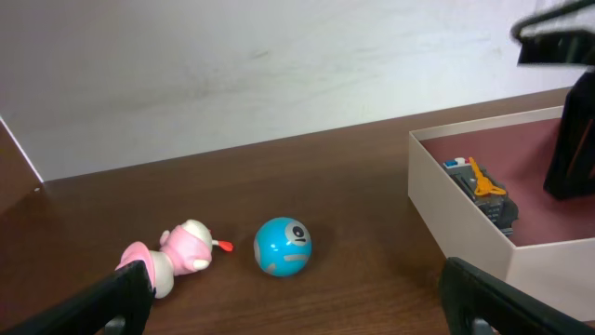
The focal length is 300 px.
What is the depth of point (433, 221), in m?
0.324
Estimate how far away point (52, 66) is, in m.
0.546
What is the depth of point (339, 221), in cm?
37.8
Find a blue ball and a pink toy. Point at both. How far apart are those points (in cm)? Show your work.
Blue ball: at (282, 241), depth ≈ 28.8 cm
Pink toy: at (182, 257), depth ≈ 32.0 cm
Gap across the image ≈ 11.1 cm
Depth gap = 32.0 - 28.8 = 3.2 cm
Total distance = √(gap across the image² + depth gap²) = √(11.1² + 3.2²) = 11.6 cm
